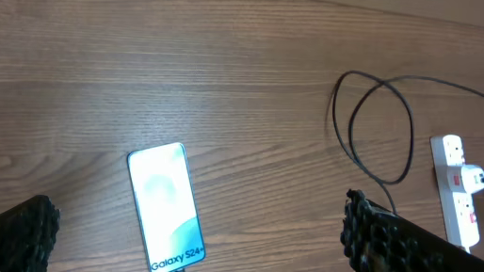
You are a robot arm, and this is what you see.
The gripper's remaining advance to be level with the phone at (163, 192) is 0.235 m.
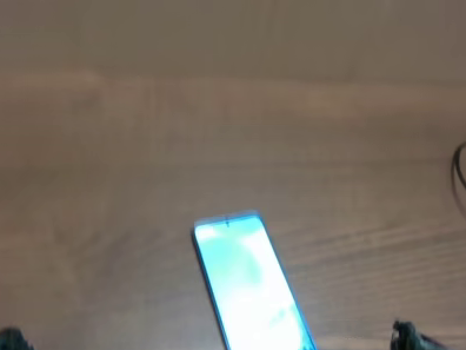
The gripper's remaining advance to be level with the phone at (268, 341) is 0.181 m.
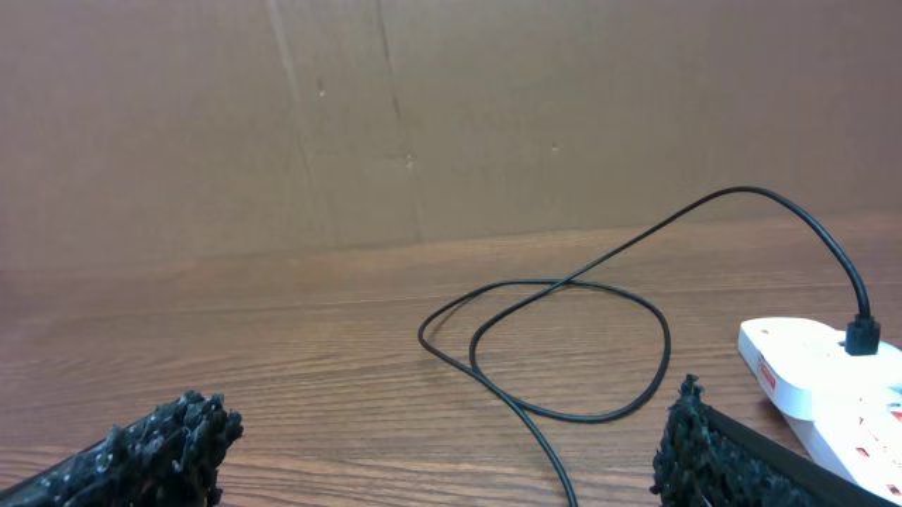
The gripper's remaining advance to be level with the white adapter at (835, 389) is 0.129 m.
